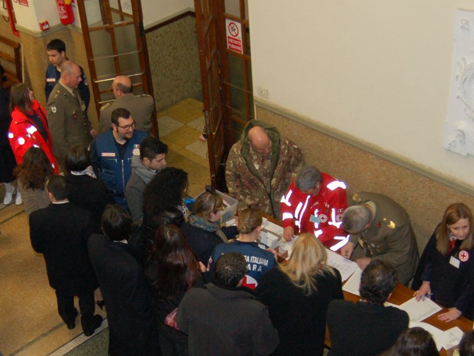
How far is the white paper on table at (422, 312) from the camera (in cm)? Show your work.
Edges: (410, 324), (441, 307)
True size ≈ 23.7 cm
Size in the image = √((441 - 410)² + (324 - 307)²) = 35 px
Focal length ≈ 710 px
Depth = focal length × true size / size in the image = 710 × 23.7 / 35 = 480.8 cm
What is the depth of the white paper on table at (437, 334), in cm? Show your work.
Edges: (409, 327), (463, 334)
True size ≈ 34.6 cm
Size in the image = √((463 - 409)² + (334 - 327)²) = 54 px
Depth = focal length × true size / size in the image = 710 × 34.6 / 54 = 454.9 cm
